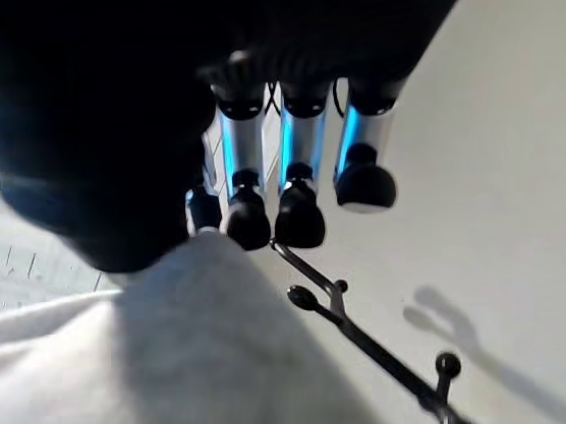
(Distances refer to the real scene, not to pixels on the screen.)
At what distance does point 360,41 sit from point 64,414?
92 mm

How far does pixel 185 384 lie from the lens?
6.4cm

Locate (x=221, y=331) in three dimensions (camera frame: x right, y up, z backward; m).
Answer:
(-0.015, -0.029, -0.076)

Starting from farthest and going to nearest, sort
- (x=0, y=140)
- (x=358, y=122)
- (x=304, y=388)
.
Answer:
(x=358, y=122) → (x=304, y=388) → (x=0, y=140)

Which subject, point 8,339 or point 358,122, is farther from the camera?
point 358,122

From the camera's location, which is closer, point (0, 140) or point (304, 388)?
point (0, 140)

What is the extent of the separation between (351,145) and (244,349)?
80 millimetres

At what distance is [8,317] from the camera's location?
86mm

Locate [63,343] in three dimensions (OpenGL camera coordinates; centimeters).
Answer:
(-5.0, -3.0, -6.8)

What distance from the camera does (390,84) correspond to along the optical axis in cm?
9.0

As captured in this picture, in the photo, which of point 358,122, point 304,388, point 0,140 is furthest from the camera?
point 358,122

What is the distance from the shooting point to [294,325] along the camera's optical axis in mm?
87

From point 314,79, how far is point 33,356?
9.0 cm

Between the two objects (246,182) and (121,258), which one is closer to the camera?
(121,258)

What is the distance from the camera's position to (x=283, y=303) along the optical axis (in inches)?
3.64

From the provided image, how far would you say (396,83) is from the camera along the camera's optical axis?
89 millimetres

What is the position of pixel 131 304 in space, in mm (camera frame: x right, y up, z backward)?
(-39, -24, -79)

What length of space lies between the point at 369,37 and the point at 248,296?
2.59 inches

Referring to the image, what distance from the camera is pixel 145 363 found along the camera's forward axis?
0.216 feet

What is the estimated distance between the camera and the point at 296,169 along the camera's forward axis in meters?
0.147

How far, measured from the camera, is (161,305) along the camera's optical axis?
0.080 meters

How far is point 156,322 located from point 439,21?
91 mm

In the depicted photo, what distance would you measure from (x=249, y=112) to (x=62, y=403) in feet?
0.346
